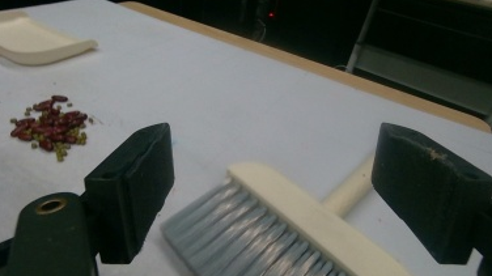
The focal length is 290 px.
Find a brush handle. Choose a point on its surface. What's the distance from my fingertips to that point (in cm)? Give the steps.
Where the fingertips would meet: pixel (273, 148), depth ~ 11.2 cm
Brush handle: pixel (356, 186), depth ~ 26.6 cm
Ahead = object depth - fingertip depth = 26.6 - 11.2 = 15.4 cm
Right of the fingertips ~ 9.0 cm
Down from the fingertips ~ 4.4 cm
Distance = sqrt(ahead**2 + right**2 + down**2) = sqrt(15.4**2 + 9.0**2 + 4.4**2) = 18.4 cm
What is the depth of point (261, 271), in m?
0.19
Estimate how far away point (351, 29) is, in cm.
160.5
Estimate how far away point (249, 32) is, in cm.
194.1
